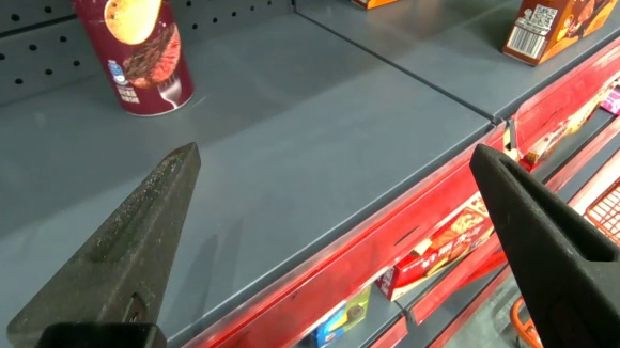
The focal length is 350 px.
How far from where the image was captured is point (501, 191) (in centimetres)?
10.4

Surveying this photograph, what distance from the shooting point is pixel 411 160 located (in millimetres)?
256

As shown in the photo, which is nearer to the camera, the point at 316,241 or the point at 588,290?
the point at 588,290

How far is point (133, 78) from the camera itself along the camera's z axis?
26.8 cm

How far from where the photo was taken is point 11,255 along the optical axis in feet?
0.683

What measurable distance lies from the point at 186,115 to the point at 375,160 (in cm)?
15.7

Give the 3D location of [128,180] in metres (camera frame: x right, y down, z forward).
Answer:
(-0.128, 0.005, 0.244)

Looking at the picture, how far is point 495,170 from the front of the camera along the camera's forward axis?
0.108m

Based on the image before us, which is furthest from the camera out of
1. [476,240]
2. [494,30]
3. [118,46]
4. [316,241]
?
[476,240]

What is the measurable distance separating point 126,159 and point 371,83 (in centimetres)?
21.0

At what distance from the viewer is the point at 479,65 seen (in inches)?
13.25

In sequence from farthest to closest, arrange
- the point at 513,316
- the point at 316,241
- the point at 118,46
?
the point at 513,316
the point at 118,46
the point at 316,241

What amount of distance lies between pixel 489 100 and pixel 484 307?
2.989ft

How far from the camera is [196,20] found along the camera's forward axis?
360 mm

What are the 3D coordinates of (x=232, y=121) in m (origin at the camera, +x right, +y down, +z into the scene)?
(-0.063, -0.042, 0.281)

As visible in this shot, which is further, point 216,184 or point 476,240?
point 476,240

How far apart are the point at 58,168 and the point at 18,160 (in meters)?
0.035

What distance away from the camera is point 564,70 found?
338mm

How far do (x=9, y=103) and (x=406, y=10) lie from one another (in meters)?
0.411

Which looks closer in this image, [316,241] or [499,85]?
[316,241]

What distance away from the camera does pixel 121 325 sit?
6.4 cm

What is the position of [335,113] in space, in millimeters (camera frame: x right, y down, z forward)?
(20, -49, 286)

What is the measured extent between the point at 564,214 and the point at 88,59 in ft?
1.225
